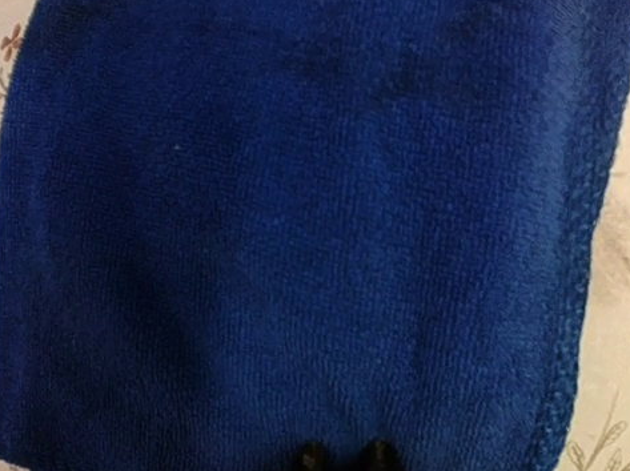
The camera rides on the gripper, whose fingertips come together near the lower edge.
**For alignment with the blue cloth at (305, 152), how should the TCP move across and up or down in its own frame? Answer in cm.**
left: 0.8, up: 6.3

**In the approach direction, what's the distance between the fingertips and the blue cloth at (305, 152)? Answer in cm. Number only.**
2.6

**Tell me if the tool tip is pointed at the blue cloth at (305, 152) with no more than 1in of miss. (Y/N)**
N

